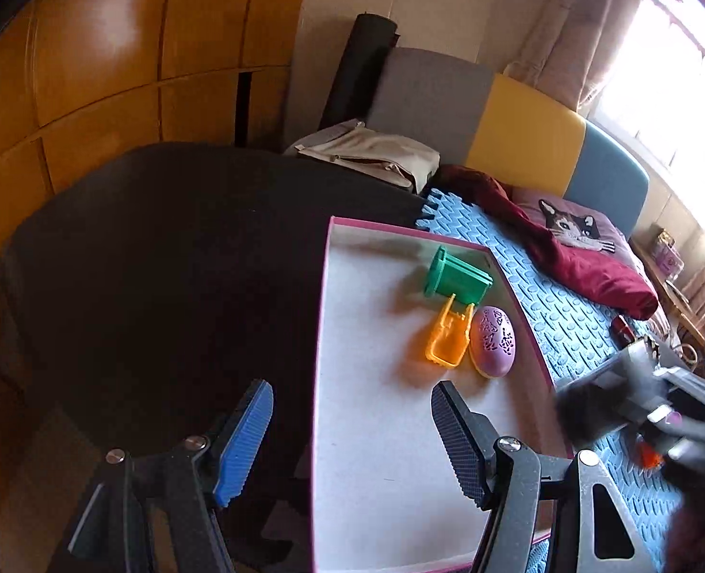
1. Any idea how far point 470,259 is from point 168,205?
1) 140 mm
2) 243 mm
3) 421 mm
3
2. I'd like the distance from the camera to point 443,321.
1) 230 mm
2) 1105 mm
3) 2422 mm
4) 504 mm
1
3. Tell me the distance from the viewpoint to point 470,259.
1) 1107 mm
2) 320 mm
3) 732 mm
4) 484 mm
2
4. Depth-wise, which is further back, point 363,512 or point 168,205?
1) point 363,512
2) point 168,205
2
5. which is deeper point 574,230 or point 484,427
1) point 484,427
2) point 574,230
2
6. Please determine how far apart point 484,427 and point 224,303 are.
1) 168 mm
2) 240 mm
2
